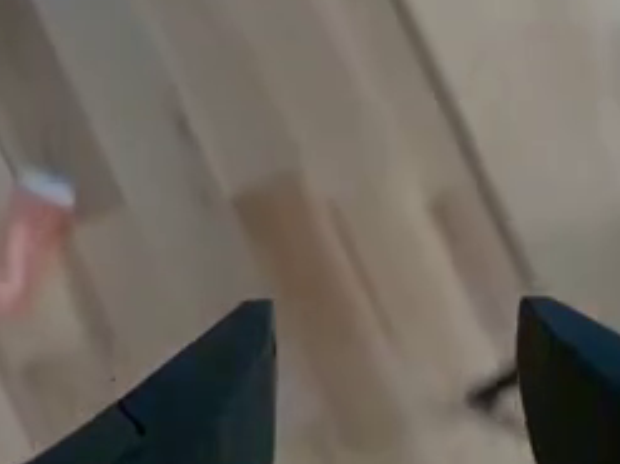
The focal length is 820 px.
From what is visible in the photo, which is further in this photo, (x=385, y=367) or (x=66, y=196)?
(x=385, y=367)

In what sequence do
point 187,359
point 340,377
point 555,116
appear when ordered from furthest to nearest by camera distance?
point 340,377
point 555,116
point 187,359

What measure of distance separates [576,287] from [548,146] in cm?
4.9

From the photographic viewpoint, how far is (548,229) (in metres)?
0.279

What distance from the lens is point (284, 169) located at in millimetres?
416

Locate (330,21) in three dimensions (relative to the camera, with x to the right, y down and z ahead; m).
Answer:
(0.011, -0.111, 0.426)

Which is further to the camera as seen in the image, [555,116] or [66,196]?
[66,196]

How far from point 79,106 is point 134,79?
30 millimetres

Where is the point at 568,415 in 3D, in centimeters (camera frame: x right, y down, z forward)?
(2.8, 2.0, 8.9)

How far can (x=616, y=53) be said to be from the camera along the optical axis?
28.9 centimetres

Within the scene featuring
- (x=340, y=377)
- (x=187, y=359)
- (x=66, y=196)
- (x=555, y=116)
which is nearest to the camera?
(x=187, y=359)

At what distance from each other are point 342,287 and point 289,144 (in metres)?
0.078

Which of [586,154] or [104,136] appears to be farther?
[104,136]

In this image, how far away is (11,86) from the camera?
395 mm

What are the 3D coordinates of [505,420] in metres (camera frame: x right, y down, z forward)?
(0.103, 0.098, 0.428)

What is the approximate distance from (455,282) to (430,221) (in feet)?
0.112

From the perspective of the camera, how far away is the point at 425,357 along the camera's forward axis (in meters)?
0.422

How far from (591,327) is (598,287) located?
19.7 cm

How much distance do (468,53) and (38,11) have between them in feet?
0.752

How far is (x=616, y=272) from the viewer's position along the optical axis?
0.282 metres

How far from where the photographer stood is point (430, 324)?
424 millimetres

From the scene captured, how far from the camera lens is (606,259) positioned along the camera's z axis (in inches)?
11.09

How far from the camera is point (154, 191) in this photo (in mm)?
404
